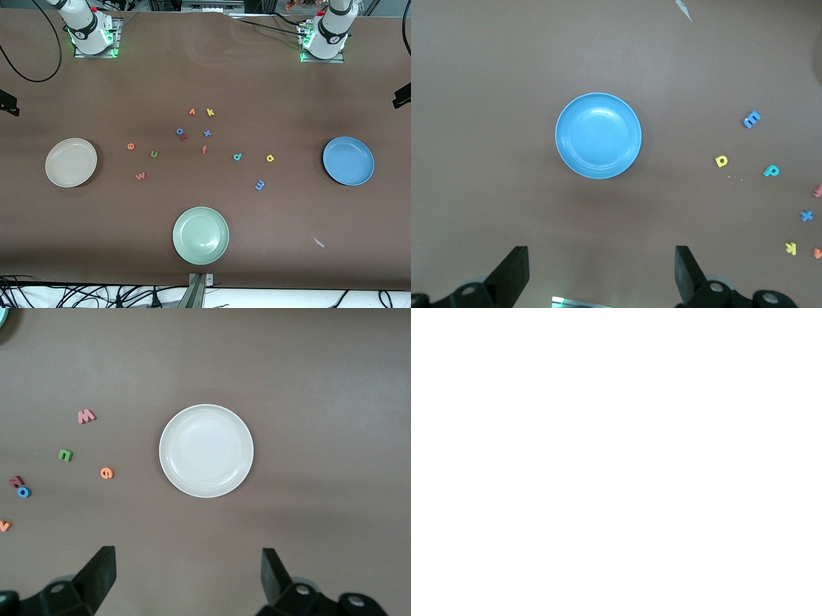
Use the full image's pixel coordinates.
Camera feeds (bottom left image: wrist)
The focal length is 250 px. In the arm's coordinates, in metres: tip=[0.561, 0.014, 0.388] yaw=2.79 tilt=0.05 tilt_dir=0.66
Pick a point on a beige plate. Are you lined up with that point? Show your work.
Beige plate: pixel (205, 451)
Where the gripper would land: (205, 462)
Error right in the picture ~ 0.002 m
Error up in the picture ~ 0.024 m
Picture right, in the arm's axes = (cos(yaw), sin(yaw)) = (cos(2.79), sin(2.79)) = (-0.939, 0.344)
Picture up, in the arm's axes = (-sin(yaw), cos(yaw)) = (-0.344, -0.939)
Move = error right * picture right + error up * picture up = 0.002 * (-0.939, 0.344) + 0.024 * (-0.344, -0.939) = (-0.010, -0.022) m
Target = tip + move = (0.561, 0.014) + (-0.010, -0.022) = (0.551, -0.008) m
Length of the move = sqrt((-0.010)**2 + (-0.022)**2) = 0.024 m
Lined up (within 0.02 m)? 0.024 >= 0.02, so no
